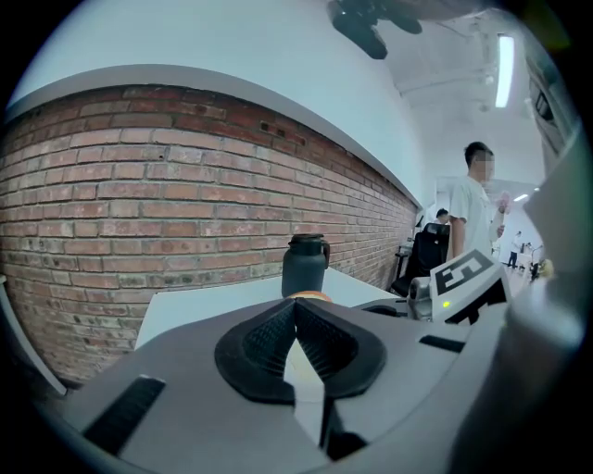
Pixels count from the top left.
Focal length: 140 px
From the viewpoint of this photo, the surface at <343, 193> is 783 mm away.
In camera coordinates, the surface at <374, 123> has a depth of 674 mm.
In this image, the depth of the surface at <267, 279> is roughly 574 mm.
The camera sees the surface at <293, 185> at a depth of 580 mm.
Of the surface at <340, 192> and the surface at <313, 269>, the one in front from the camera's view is the surface at <313, 269>.
